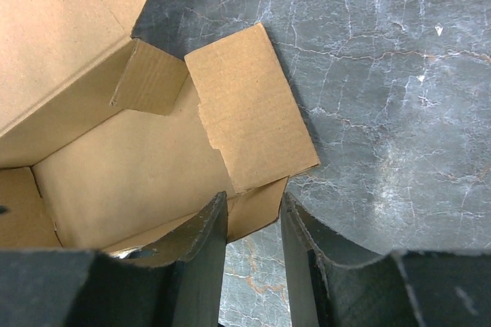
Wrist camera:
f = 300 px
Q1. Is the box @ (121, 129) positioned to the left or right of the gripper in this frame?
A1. Confirmed: left.

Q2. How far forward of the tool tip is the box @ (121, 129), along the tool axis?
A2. About 0.071 meters along the axis.

